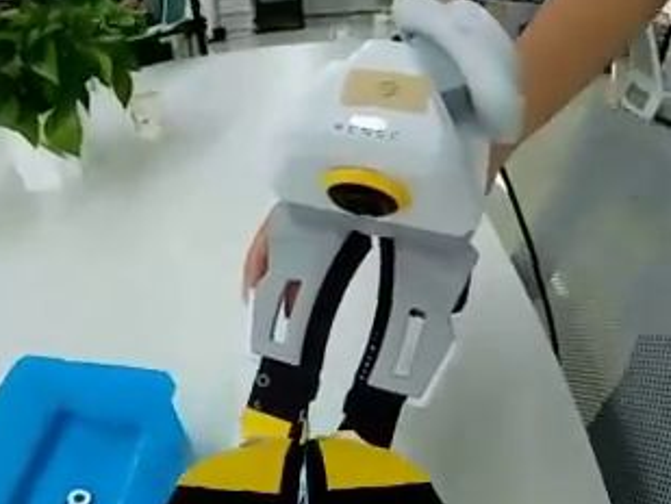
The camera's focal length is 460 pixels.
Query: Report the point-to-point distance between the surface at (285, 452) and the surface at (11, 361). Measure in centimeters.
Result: 33.9 cm
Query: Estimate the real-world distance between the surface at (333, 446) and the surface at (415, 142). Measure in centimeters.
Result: 8.5 cm
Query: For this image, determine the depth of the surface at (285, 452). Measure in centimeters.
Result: 10.8 cm
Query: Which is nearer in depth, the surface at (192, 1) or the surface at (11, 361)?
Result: The surface at (11, 361)
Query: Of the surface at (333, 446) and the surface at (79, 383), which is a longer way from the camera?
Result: The surface at (79, 383)
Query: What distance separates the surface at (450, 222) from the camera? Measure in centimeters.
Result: 14.8 cm
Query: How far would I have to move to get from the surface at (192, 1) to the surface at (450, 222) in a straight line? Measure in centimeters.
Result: 188.6 cm
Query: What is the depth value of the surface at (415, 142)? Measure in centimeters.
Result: 12.4 cm
